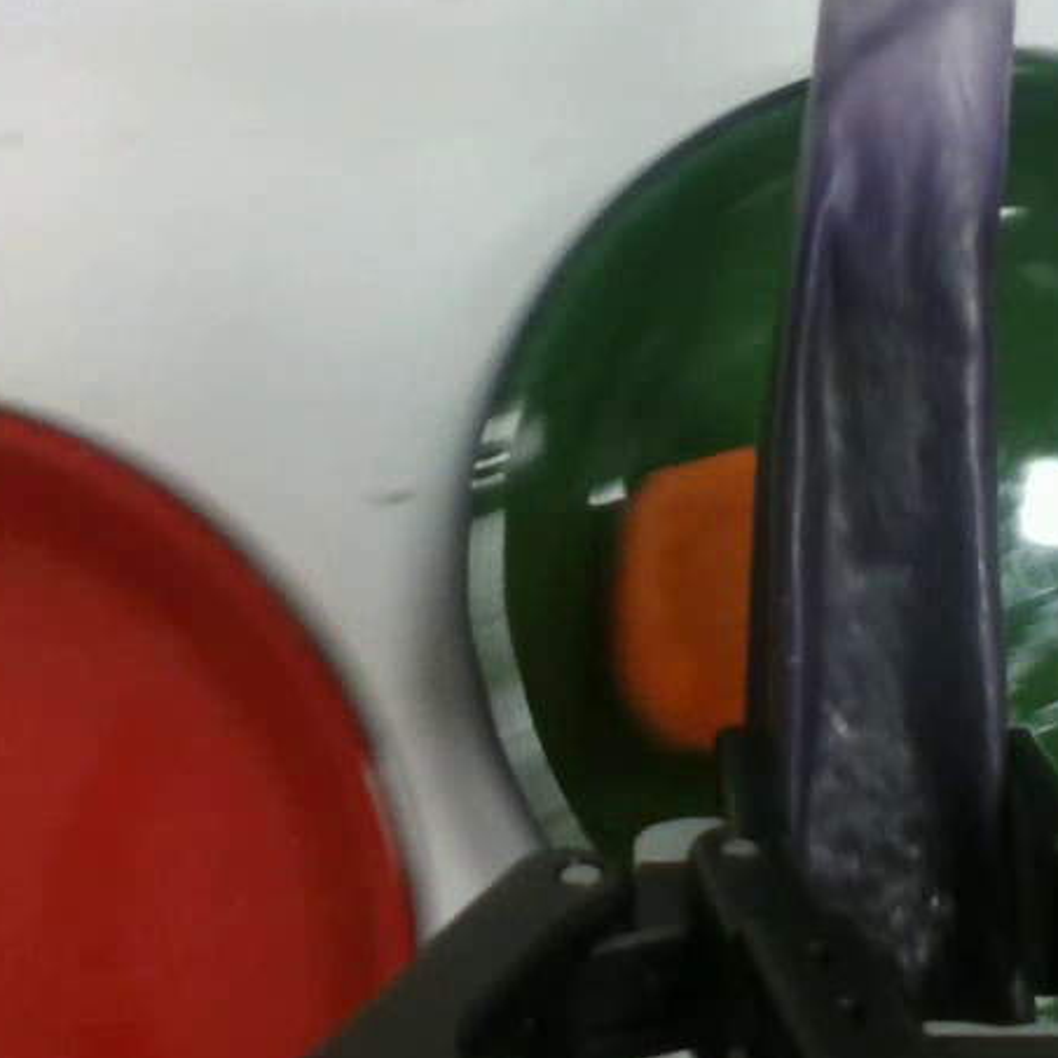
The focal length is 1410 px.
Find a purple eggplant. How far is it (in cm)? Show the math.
Location: (878, 661)
Opposite edges: (759, 505), (993, 503)
Apparent size = √((993 - 759)² + (505 - 503)²) = 234 px
Real size ≈ 2.8 cm
Distance = focal length · real size / apparent size = 1410 · 2.8 / 234 = 16.9 cm
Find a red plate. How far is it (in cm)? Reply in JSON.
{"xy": [150, 876], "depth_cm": 29.0}
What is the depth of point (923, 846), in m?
0.167
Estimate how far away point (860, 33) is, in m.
0.181
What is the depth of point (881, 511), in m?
0.172
